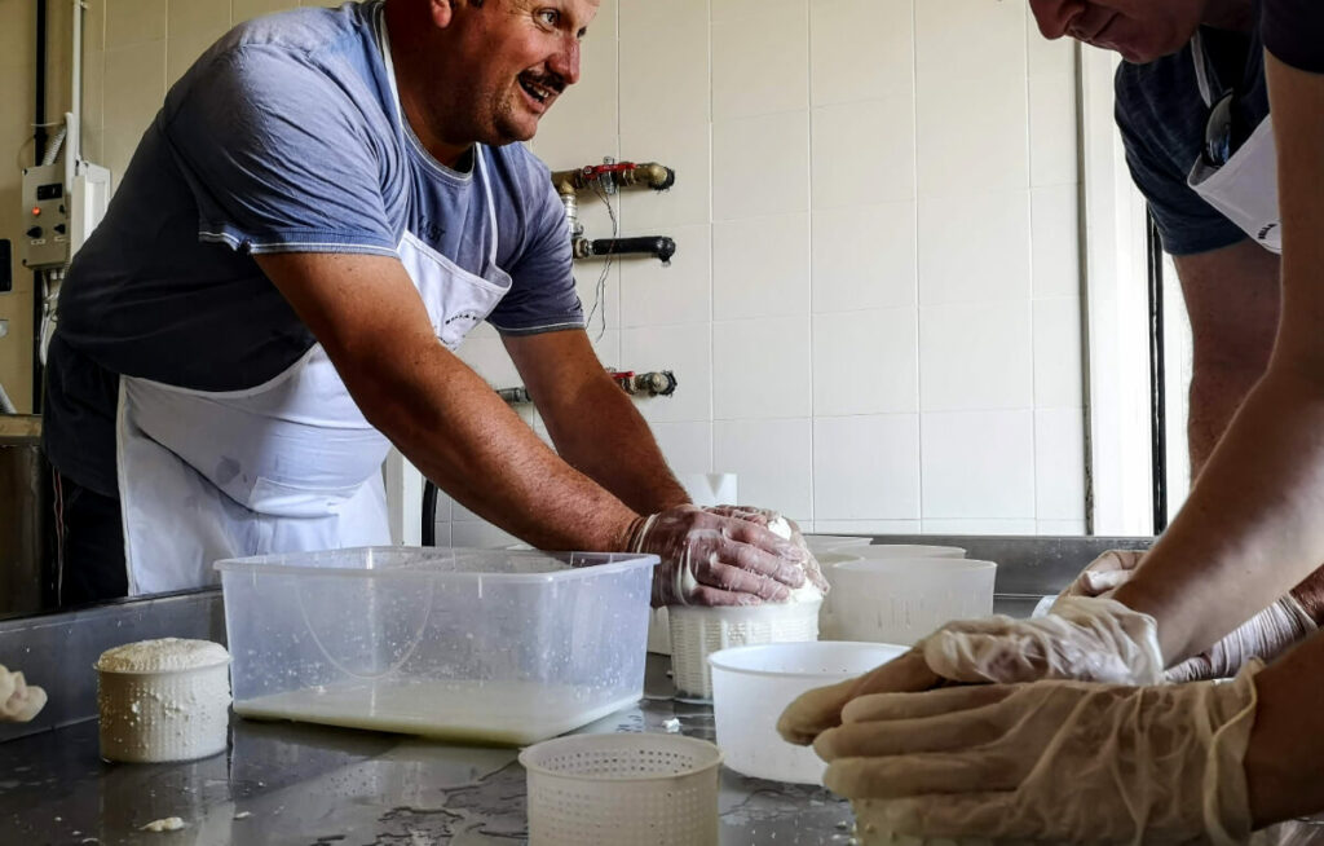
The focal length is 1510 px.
> Give me the width of the white plastic bowl located at column 769, row 696, please. (in millimeters) Digits only.
134
> Jaw opening for the small cheese mold located at column 163, row 700? (in millimeters) Digits only.
97
> Longest visible extent of the plastic container located at column 438, row 638? (in millimeters) Digits only.
318
